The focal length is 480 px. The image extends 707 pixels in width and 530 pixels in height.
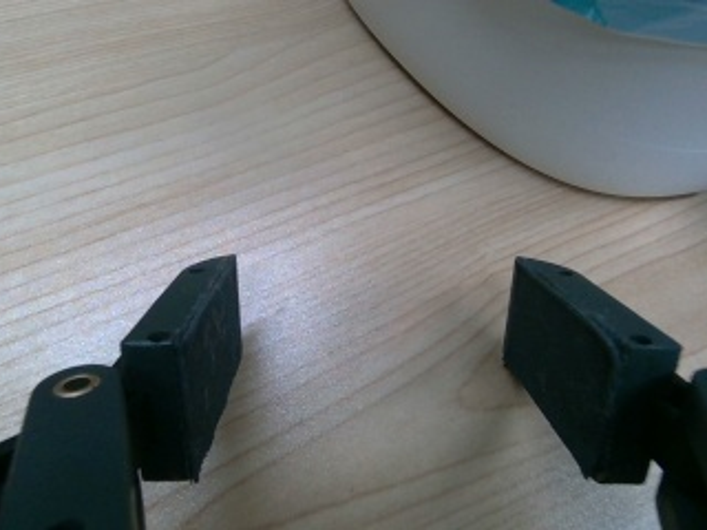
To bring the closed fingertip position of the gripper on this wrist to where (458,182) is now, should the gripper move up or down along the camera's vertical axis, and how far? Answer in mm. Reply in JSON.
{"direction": "up", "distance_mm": 29}

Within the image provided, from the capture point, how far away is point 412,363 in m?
0.106

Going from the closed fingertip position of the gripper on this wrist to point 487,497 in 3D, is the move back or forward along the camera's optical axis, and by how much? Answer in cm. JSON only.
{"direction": "back", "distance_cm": 2.0}

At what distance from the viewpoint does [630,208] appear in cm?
13.3

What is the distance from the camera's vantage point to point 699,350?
11.2cm

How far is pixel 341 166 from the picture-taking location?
0.134 metres

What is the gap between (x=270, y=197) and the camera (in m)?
0.127

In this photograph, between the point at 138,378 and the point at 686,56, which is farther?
the point at 686,56

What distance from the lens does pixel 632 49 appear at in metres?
0.095

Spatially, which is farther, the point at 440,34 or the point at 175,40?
the point at 175,40

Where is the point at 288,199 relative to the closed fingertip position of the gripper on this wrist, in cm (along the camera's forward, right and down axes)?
(1.4, -2.1, -2.4)

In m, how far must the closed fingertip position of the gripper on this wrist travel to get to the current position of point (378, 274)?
0.006

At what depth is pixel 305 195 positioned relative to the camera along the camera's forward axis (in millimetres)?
128

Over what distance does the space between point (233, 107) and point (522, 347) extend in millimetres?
107

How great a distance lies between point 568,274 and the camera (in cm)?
8.6

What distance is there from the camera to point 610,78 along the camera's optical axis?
102mm

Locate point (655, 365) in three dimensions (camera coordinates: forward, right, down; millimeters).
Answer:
(66, 40, 13)

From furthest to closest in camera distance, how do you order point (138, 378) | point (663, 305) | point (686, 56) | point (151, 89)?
point (151, 89)
point (663, 305)
point (686, 56)
point (138, 378)

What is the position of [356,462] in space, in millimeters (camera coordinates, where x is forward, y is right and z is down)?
(95, 1, 39)

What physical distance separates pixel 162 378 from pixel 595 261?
0.349ft

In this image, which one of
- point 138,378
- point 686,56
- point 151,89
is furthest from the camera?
point 151,89

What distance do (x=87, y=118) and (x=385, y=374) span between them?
0.115 meters

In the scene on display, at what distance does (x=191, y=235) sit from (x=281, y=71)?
67 mm

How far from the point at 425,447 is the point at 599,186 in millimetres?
82

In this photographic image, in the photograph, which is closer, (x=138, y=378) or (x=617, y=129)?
(x=138, y=378)

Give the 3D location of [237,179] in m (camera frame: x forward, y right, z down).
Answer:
(0.129, -0.032, -0.023)
